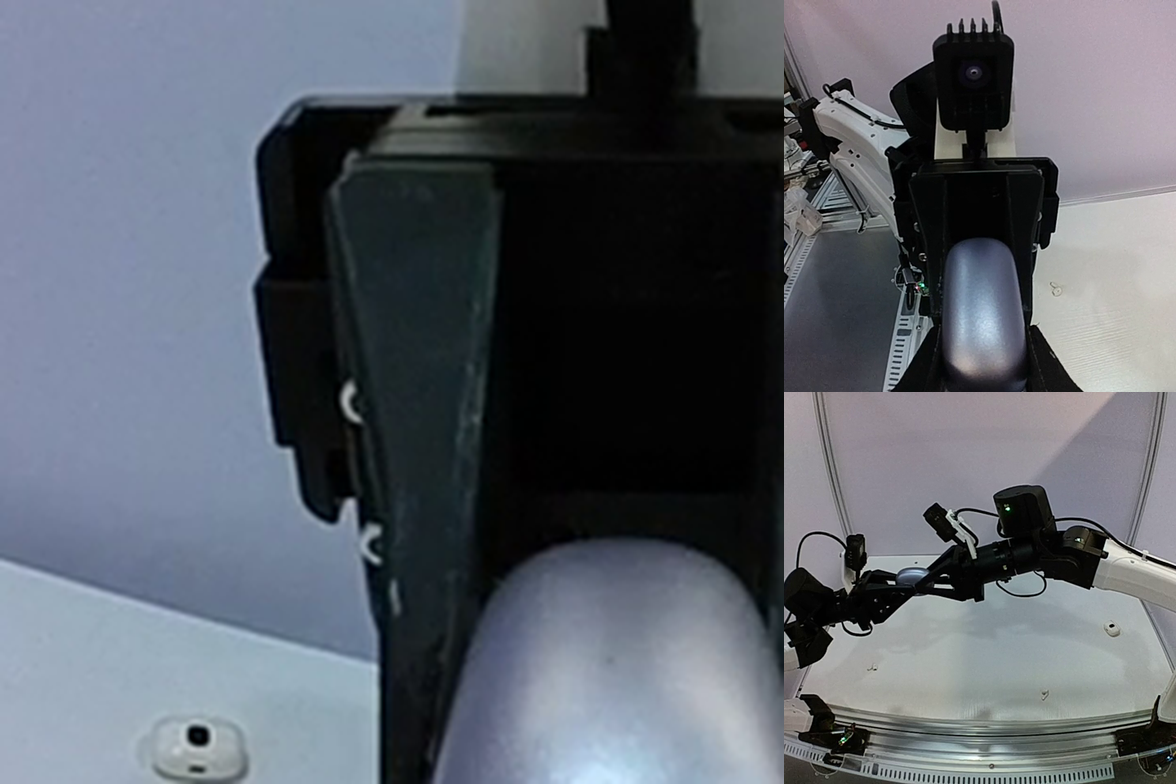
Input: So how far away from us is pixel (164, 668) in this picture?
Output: Approx. 0.81 meters.
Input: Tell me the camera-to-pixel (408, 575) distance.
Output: Approx. 0.12 meters.
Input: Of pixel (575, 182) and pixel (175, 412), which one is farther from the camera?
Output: Pixel (175, 412).
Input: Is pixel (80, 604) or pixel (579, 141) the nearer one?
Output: Pixel (579, 141).
